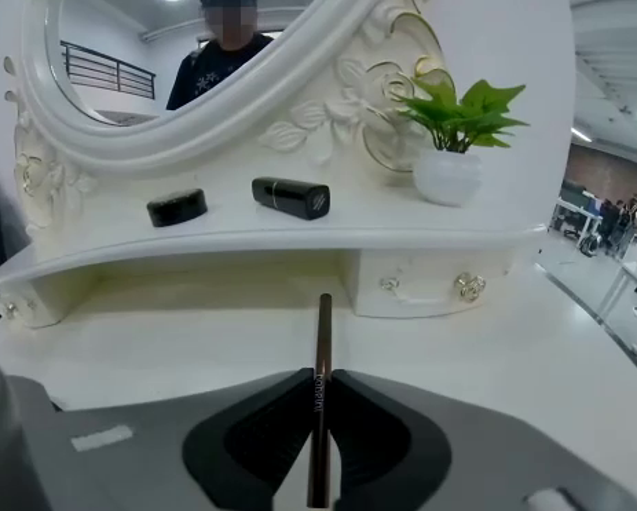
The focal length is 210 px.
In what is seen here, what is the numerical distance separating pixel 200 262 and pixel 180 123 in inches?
6.42

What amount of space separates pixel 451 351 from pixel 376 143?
8.24 inches

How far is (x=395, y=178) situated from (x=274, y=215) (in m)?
0.151

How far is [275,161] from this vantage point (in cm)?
21.2

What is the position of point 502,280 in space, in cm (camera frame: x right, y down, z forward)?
(17.9, 2.1, 16.0)

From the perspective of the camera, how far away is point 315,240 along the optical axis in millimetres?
122

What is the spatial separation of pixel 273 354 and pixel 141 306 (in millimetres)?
180

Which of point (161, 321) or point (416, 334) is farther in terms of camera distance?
point (161, 321)

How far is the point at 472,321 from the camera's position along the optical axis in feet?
0.528

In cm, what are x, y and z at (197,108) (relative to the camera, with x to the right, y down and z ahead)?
(-11.7, -14.4, 16.5)

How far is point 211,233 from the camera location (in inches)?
4.99

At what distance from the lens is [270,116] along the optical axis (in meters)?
0.186

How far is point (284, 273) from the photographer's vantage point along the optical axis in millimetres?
244

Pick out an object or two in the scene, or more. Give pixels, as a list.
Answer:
- thin brown makeup pencil (318, 369)

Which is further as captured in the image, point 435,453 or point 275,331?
point 275,331

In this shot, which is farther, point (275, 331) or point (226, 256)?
point (226, 256)

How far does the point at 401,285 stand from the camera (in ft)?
0.508

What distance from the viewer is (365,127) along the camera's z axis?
19.5cm
